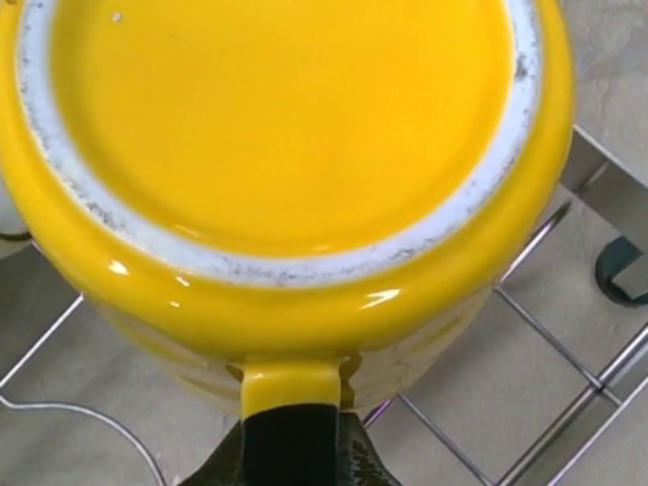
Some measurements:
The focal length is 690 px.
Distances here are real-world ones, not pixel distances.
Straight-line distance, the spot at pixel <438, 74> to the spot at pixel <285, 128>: 2 cm.
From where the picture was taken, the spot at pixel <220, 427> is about 22 cm away.
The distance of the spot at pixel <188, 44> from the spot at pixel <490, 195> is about 5 cm.
